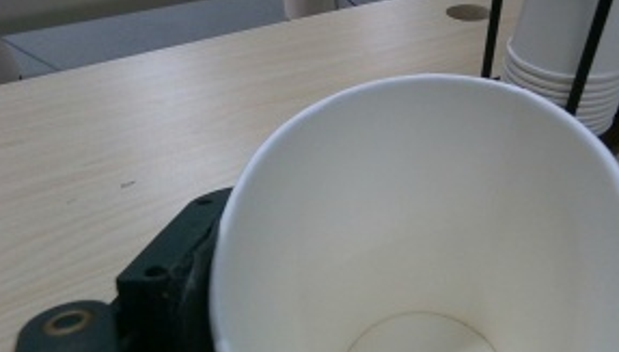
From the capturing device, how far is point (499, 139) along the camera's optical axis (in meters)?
0.090

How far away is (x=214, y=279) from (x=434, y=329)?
92mm

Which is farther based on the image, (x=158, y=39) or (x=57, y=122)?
(x=158, y=39)

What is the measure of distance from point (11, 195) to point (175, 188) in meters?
0.100

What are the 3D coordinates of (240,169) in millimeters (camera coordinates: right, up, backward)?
(-43, 4, -309)

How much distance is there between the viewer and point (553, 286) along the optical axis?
3.50 inches

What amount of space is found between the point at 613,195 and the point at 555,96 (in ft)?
0.717

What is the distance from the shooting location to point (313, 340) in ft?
0.376

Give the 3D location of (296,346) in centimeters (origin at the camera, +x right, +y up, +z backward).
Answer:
(-0.2, -3.6, -9.9)

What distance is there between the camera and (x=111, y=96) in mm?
403

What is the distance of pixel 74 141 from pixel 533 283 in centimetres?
33.6

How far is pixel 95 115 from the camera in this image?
14.95 inches

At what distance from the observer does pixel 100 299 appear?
0.238 metres

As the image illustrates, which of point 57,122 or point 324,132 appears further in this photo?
point 57,122

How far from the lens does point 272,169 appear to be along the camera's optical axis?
88mm

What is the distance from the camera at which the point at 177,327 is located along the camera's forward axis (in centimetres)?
7.0

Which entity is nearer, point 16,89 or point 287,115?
point 287,115

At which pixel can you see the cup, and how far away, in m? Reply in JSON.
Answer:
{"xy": [430, 255], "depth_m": 0.127}
